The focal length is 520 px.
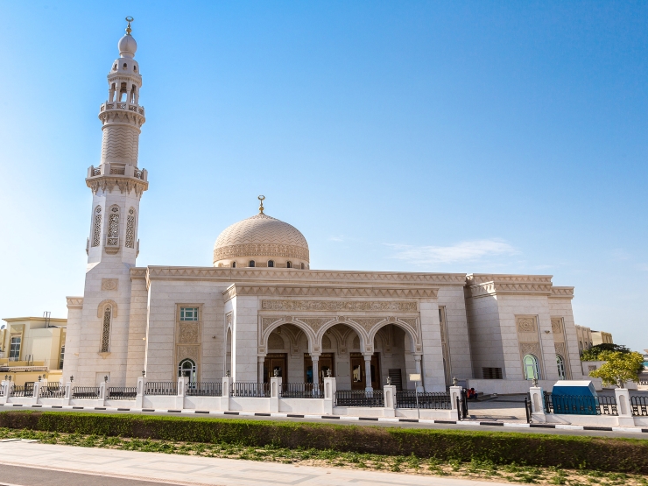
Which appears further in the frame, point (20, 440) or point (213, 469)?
point (20, 440)

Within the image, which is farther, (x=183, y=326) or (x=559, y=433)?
(x=183, y=326)

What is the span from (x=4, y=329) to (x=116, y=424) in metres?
42.9

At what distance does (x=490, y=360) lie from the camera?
1060 inches

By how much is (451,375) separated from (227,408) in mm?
12638

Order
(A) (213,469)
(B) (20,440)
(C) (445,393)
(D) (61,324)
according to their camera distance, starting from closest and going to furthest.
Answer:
(A) (213,469), (B) (20,440), (C) (445,393), (D) (61,324)

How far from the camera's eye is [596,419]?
52.6 ft

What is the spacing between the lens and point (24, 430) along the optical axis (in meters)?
15.0

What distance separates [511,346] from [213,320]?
15.0m

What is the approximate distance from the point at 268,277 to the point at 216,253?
237 inches

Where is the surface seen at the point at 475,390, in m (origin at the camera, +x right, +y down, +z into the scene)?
(6.98, 6.87, 24.59)

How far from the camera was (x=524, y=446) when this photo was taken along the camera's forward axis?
34.3 ft

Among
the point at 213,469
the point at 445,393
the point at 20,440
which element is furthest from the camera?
the point at 445,393

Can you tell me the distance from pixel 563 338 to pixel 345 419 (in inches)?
668

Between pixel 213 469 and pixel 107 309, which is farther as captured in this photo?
pixel 107 309

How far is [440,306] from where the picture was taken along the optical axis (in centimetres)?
2861

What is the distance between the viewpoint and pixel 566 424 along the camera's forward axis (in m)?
15.9

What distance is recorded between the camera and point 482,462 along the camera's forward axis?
10430 millimetres

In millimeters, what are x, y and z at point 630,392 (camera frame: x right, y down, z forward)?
(15654, 7668, 27509)

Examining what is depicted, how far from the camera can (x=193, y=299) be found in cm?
2659

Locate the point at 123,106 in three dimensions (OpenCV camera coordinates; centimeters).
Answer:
(-1182, -805, 3025)

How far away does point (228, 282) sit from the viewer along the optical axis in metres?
27.5

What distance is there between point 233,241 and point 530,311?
56.1 feet
